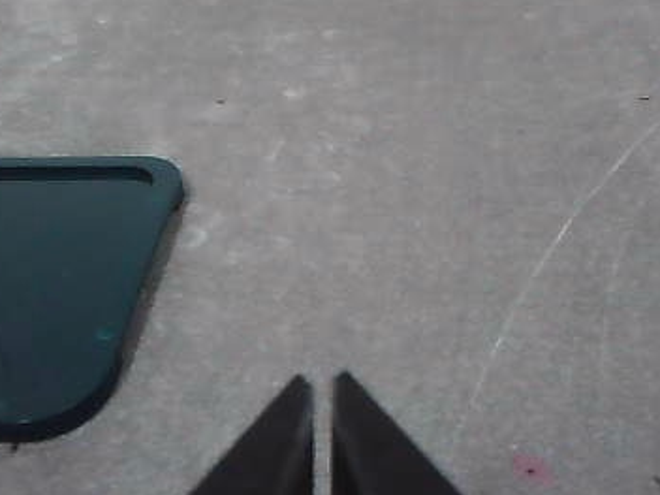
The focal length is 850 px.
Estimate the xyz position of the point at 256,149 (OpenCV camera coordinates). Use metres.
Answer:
(-0.036, -0.048, 0.414)

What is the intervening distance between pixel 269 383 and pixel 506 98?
0.235 m

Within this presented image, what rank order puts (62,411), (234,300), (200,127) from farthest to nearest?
(200,127) > (234,300) > (62,411)

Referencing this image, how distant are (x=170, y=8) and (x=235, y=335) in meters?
0.335

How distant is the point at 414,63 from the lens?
491 millimetres

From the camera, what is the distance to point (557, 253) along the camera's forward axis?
342 mm

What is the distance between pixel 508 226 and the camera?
35.7cm

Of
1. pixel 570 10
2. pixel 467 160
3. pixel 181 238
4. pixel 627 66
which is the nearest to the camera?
pixel 181 238

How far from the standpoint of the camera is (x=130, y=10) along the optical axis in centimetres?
56.8

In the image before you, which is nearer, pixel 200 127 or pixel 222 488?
pixel 222 488

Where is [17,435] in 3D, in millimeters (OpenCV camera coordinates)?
(-98, 59, 271)

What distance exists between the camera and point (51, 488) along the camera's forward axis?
0.257 metres

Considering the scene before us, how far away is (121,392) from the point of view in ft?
0.940

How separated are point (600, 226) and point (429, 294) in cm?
8.6

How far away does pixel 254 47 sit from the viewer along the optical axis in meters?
0.512

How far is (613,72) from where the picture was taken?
47.2 cm

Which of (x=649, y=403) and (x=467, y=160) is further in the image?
(x=467, y=160)

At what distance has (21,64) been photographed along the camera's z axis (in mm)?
500

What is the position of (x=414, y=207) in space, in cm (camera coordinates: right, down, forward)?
(3.7, -1.7, 36.9)

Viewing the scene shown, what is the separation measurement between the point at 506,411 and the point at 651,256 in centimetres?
10.6

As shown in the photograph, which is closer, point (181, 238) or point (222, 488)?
point (222, 488)
